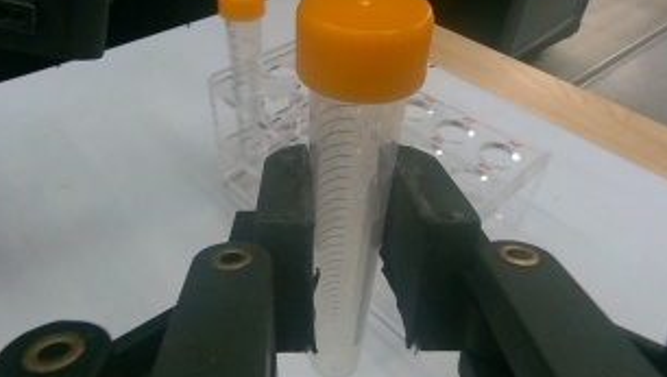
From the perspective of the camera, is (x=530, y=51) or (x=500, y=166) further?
(x=530, y=51)

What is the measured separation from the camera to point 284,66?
10.33 inches

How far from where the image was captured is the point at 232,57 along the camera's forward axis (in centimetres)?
23.1

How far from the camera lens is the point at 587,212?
0.290 meters

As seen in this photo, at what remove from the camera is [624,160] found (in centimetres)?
32.7

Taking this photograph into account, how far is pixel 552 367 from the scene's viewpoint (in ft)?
0.170

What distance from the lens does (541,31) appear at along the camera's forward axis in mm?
1675

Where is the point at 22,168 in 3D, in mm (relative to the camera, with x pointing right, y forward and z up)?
(-200, 294, 13)

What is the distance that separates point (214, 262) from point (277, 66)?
0.207 m

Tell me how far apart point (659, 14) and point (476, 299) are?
275.6 centimetres

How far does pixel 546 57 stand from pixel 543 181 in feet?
5.916

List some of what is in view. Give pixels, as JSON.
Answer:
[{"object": "clear rack", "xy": [474, 153]}]

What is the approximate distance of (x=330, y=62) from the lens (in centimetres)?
6.0

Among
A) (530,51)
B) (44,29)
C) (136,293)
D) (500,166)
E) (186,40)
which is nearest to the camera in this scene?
(44,29)

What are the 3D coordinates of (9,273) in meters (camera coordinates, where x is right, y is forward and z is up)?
(-0.169, 0.238, -0.044)

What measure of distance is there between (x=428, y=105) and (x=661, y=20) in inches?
99.51

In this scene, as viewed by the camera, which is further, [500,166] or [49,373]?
[500,166]

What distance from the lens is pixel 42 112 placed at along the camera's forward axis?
0.340 m
